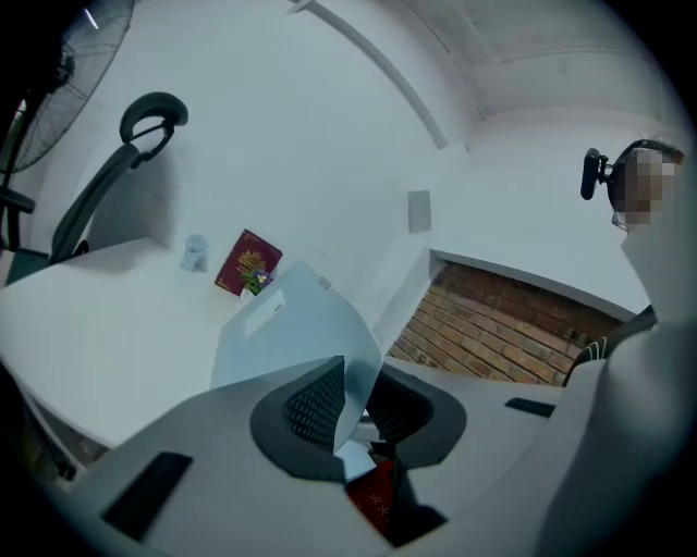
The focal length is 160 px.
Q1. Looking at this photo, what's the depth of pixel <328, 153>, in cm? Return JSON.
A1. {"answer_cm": 57.7}

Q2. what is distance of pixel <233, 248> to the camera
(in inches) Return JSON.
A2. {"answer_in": 19.0}

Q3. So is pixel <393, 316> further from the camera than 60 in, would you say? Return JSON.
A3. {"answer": false}

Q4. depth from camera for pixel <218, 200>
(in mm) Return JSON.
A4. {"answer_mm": 450}

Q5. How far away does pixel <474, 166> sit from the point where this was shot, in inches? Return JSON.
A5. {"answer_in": 31.8}

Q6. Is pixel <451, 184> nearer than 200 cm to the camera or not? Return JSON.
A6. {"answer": true}

